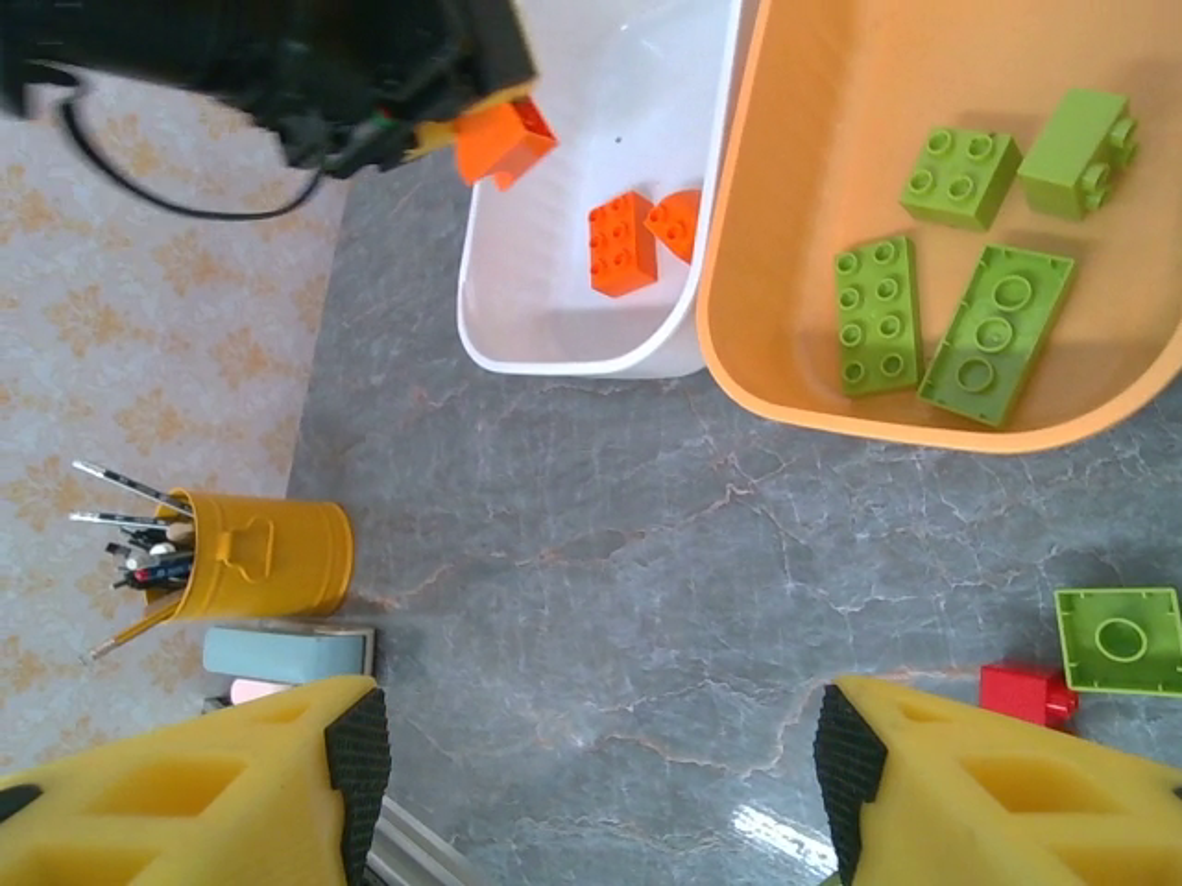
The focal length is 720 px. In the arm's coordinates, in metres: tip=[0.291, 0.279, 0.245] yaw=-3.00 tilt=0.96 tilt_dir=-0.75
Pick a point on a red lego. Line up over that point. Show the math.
Red lego: pixel (1027, 693)
Where the gripper would land: (1022, 646)
Gap right in the picture ~ 0.007 m
Gap up in the picture ~ -0.013 m
Picture right, in the arm's axes = (cos(yaw), sin(yaw)) = (cos(-3.00), sin(-3.00)) = (-0.990, -0.141)
Picture up, in the arm's axes = (-sin(yaw), cos(yaw)) = (0.141, -0.990)
Move = gap right * picture right + gap up * picture up = 0.007 * (-0.990, -0.141) + (-0.013) * (0.141, -0.990) = (-0.009, 0.012) m
Target = tip + move = (0.291, 0.279) + (-0.009, 0.012) = (0.282, 0.291) m
Distance to move = sqrt((-0.009)**2 + 0.012**2) = 0.015 m
Lined up already (within 0.02 m)? 0.015 < 0.02, so yes
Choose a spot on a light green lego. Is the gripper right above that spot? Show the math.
Light green lego: pixel (1068, 174)
Where the gripper would land: (1022, 646)
Gap right in the picture ~ 0.042 m
Gap up in the picture ~ 0.155 m
Picture right, in the arm's axes = (cos(yaw), sin(yaw)) = (cos(-3.00), sin(-3.00)) = (-0.990, -0.141)
Picture up, in the arm's axes = (-sin(yaw), cos(yaw)) = (0.141, -0.990)
Move = gap right * picture right + gap up * picture up = 0.042 * (-0.990, -0.141) + 0.155 * (0.141, -0.990) = (-0.020, -0.159) m
Target = tip + move = (0.291, 0.279) + (-0.020, -0.159) = (0.271, 0.120) m
Distance to move = sqrt((-0.020)**2 + (-0.159)**2) = 0.160 m
Lined up (within 0.02 m)? 0.160 >= 0.02, so no
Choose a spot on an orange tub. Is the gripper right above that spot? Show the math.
Orange tub: pixel (852, 78)
Where the gripper would land: (1022, 646)
Gap right in the picture ~ -0.033 m
Gap up in the picture ~ 0.249 m
Picture right, in the arm's axes = (cos(yaw), sin(yaw)) = (cos(-3.00), sin(-3.00)) = (-0.990, -0.141)
Picture up, in the arm's axes = (-sin(yaw), cos(yaw)) = (0.141, -0.990)
Move = gap right * picture right + gap up * picture up = -0.033 * (-0.990, -0.141) + 0.249 * (0.141, -0.990) = (0.068, -0.242) m
Target = tip + move = (0.291, 0.279) + (0.068, -0.242) = (0.359, 0.037) m
Distance to move = sqrt(0.068**2 + (-0.242)**2) = 0.251 m
Lined up (within 0.02 m)? 0.251 >= 0.02, so no
